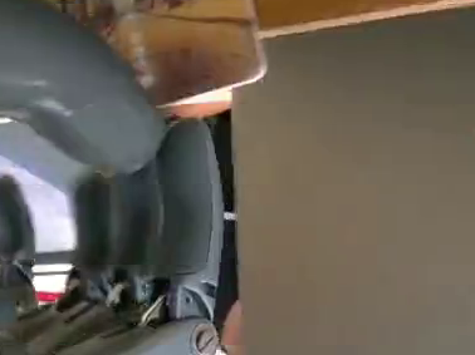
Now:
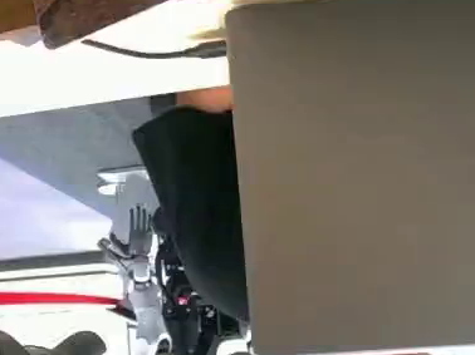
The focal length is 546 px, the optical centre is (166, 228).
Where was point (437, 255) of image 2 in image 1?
[432, 288]
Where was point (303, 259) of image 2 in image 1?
[299, 286]
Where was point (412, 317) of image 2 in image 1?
[405, 350]
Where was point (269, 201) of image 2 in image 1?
[267, 226]
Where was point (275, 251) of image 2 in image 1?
[271, 277]
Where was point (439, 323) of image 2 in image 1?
out of view
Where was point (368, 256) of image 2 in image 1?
[363, 286]
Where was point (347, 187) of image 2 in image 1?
[345, 215]
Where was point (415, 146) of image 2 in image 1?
[414, 177]
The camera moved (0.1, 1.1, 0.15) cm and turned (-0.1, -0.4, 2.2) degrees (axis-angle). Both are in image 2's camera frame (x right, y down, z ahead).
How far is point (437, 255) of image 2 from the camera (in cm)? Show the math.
Match in image 1: (432, 288)
Lens distortion: small
With the camera's turn undone = (432, 288) rotated by (0.1, 0.4, -2.2) degrees = (439, 277)
Disparity in y = 277 - 255 = 22 px
Pixels from centre = 277 - 228 = 49 px
Depth = (focal length * move down - pixels from centre * move ahead) / disparity = (546 * 1.1 - 49 * 0.15) / 22 = (600.6 - 7.35) / 22 = 593.25 / 22 = 27.0 cm
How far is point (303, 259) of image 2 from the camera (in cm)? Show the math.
Match in image 1: (299, 286)
Lens distortion: small
With the camera's turn undone = (299, 286) rotated by (0.1, 0.4, -2.2) degrees = (305, 280)
Disparity in y = 280 - 259 = 21 px
Pixels from centre = 280 - 228 = 52 px
Depth = (focal length * move down - pixels from centre * move ahead) / disparity = (546 * 1.1 - 52 * 0.15) / 21 = (600.6 - 7.8) / 21 = 592.8 / 21 = 28.2 cm
